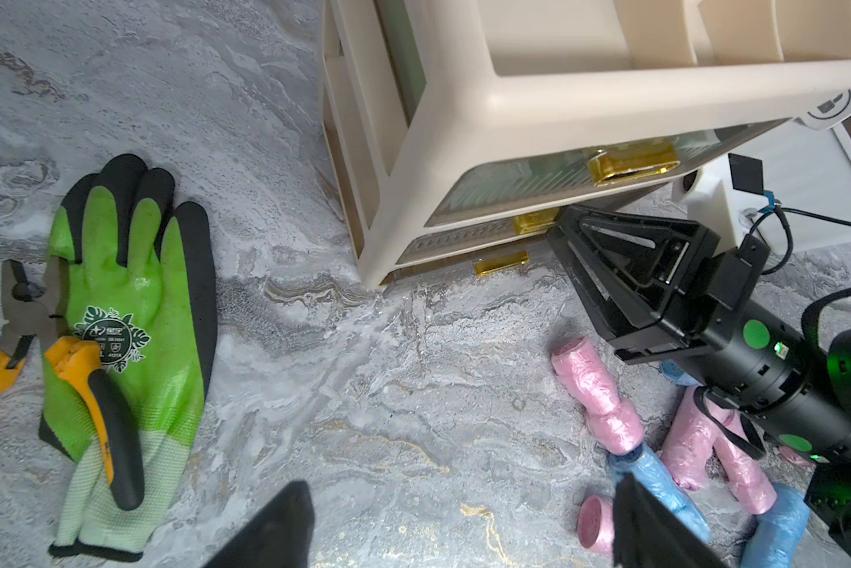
Input: To get the beige organizer at pixel column 530, row 83 to the green work glove at pixel column 135, row 247, which way does it have to go in the frame: down or up? Format: JSON
Output: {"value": "down"}
Input: If the robot picked up the beige organizer at pixel column 530, row 83, which horizontal direction would it need to carry it to reach the green work glove at pixel column 135, row 247? Format: JSON
Output: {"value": "left"}
Input: Depth check: is the beige organizer at pixel column 530, row 83 closer to or farther from the camera than the green work glove at pixel column 135, row 247 is? Answer closer or farther. Format: JSON
Output: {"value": "closer"}
